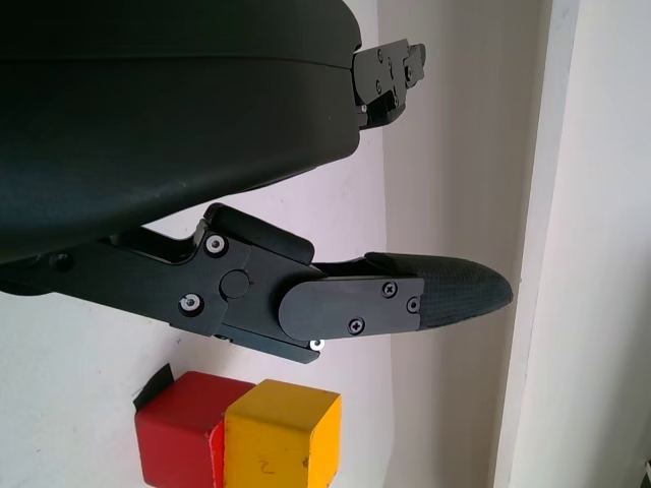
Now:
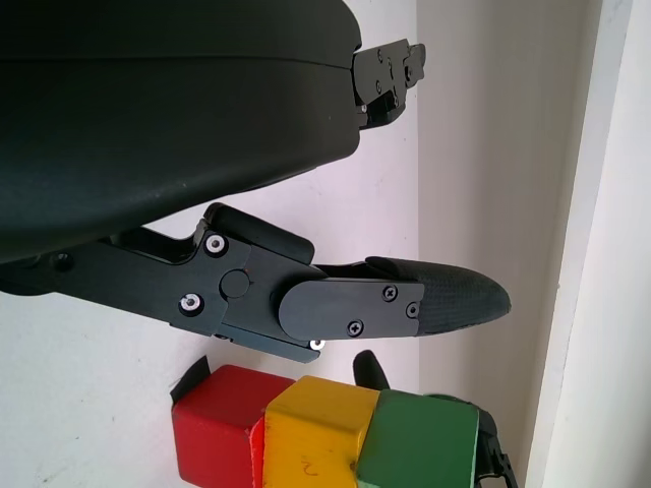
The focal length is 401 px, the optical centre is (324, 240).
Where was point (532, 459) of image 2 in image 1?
[501, 445]
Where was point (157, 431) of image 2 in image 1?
[120, 438]
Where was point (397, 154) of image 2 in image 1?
[362, 157]
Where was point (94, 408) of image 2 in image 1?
[54, 420]
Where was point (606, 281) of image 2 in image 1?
[565, 274]
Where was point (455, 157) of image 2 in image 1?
[420, 158]
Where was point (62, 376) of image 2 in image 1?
[21, 392]
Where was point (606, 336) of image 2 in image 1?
[567, 326]
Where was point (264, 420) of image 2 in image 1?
[224, 423]
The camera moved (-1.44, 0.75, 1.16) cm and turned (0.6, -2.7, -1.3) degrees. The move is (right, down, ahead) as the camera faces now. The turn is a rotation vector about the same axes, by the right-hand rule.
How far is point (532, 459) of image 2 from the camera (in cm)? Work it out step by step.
Same point in image 1: (501, 445)
Lens distortion: small
With the camera's turn undone = (501, 445) rotated by (-0.6, 2.7, 1.3) degrees = (520, 459)
Parallax in x = 520 − 532 = -12 px
Pixels from centre = 520 − 324 = 196 px
Depth = (focal length × move right − pixels from centre × move ahead) ÷ parallax = (401 × (-1.44) − 196 × 1.16) ÷ (-12) = (-577.44 − 227.36) ÷ (-12) = -804.8 ÷ (-12) = 67.1 cm
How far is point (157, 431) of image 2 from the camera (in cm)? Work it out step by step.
Same point in image 1: (120, 438)
Lens distortion: small
With the camera's turn undone = (120, 438) rotated by (-0.6, 2.7, 1.3) degrees = (138, 434)
Parallax in x = 138 − 157 = -19 px
Pixels from centre = 138 − 324 = -186 px
Depth = (focal length × move right − pixels from centre × move ahead) ÷ parallax = (401 × (-1.44) − (-186) × 1.16) ÷ (-19) = (-577.44 − (-215.76)) ÷ (-19) = -361.68 ÷ (-19) = 19.0 cm
